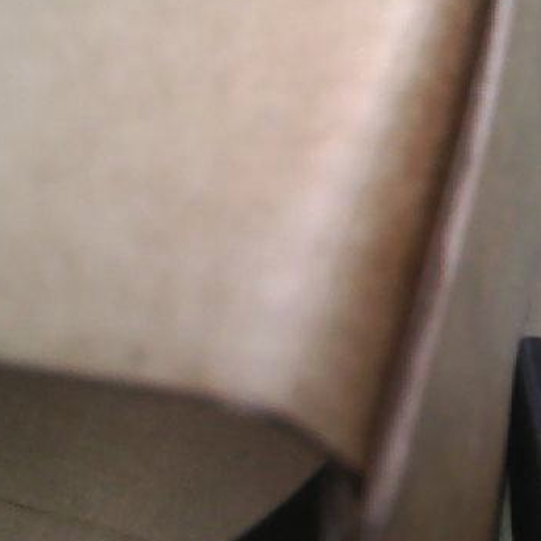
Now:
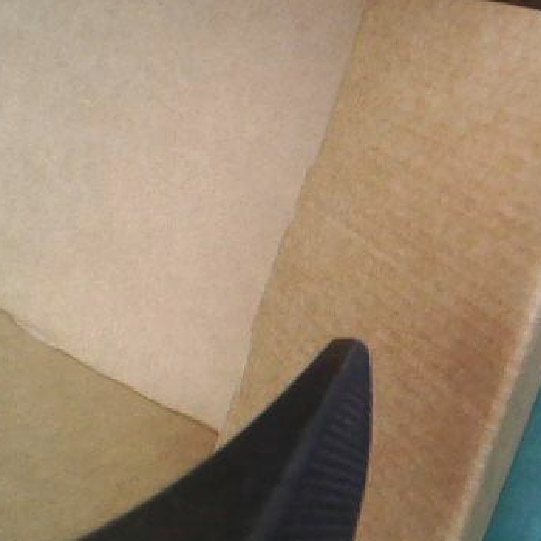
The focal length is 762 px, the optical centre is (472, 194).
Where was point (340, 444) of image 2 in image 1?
on the gripper
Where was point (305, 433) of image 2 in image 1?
on the gripper
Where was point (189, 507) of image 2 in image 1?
on the gripper
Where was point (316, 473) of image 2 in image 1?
on the gripper
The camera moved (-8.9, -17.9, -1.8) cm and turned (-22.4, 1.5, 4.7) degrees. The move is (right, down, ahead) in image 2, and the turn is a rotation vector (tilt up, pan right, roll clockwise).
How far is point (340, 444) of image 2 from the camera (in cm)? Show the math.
Same point in image 1: it moves with the camera, so can't triangulate
Depth ≈ 9.8 cm
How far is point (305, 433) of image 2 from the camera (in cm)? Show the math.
Same point in image 1: it moves with the camera, so can't triangulate
Depth ≈ 8.8 cm
